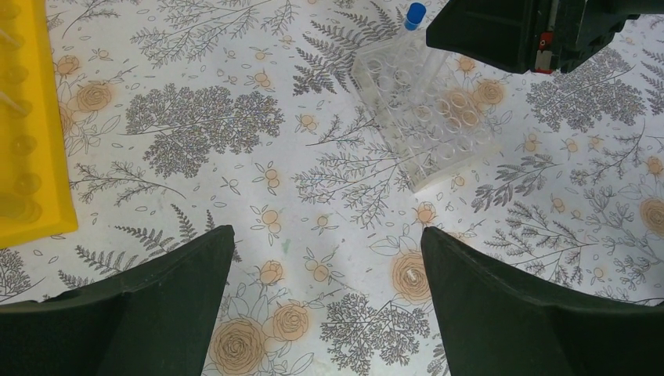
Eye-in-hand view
Tell me if the spot at pixel (456, 161) is beyond 20 centimetres from the camera.
yes

Give me the range from the camera to the yellow rack at (27, 157).
~24.8 centimetres

Determine whether the spot at pixel (512, 23) or the spot at pixel (401, 205) is closer to the camera.
the spot at pixel (512, 23)

What's the depth of the spot at pixel (213, 260) in this frame?
~12.5 centimetres

Work out how far the spot at pixel (118, 322) is from the camera's viewpoint.
~7.0 centimetres

distance camera the spot at pixel (629, 222)
~32.1 centimetres

How far is the yellow rack at (27, 157) located from the spot at pixel (118, 322)?
~26.0 centimetres

